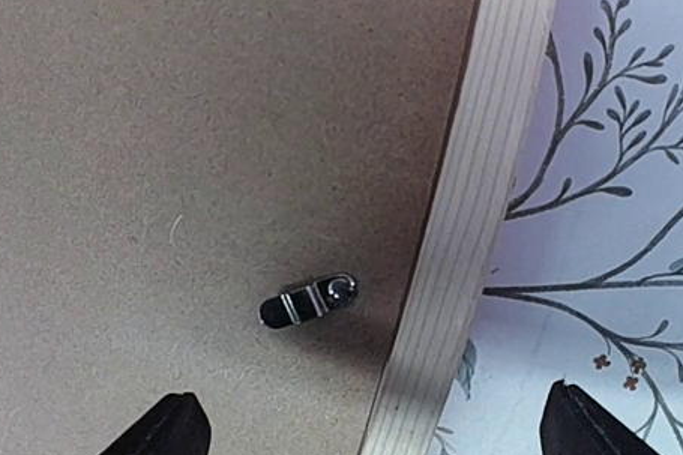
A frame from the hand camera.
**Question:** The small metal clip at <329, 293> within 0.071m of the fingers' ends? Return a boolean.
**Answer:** True

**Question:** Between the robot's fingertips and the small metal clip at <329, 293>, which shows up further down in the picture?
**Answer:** The robot's fingertips

